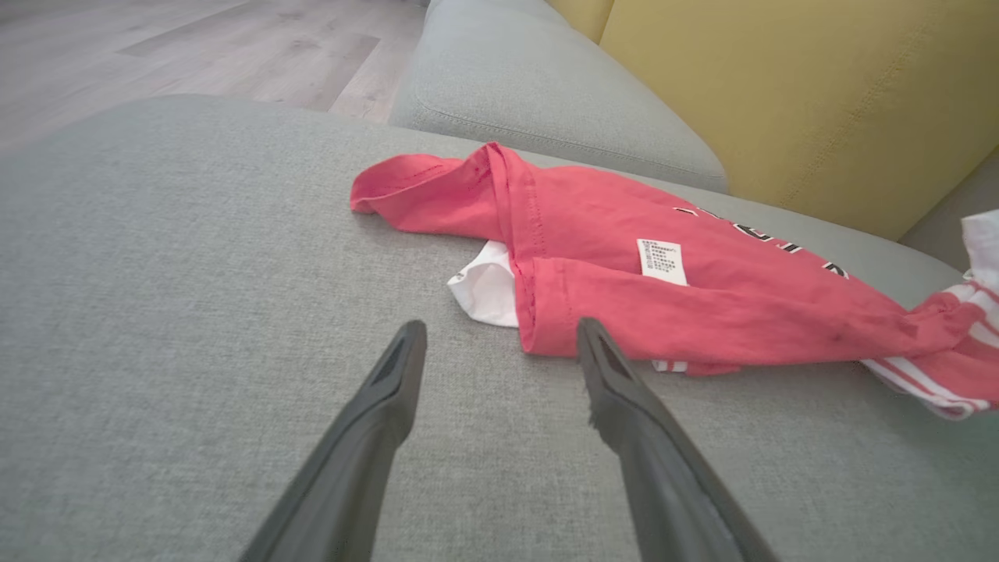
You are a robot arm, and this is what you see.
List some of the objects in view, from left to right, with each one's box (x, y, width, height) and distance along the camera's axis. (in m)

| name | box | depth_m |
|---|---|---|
| gray sofa | [0, 96, 999, 466] | 0.166 |
| red shirt | [351, 144, 648, 267] | 0.214 |
| gray sofa | [389, 0, 337, 193] | 0.613 |
| yellow cushion | [600, 0, 399, 240] | 0.502 |

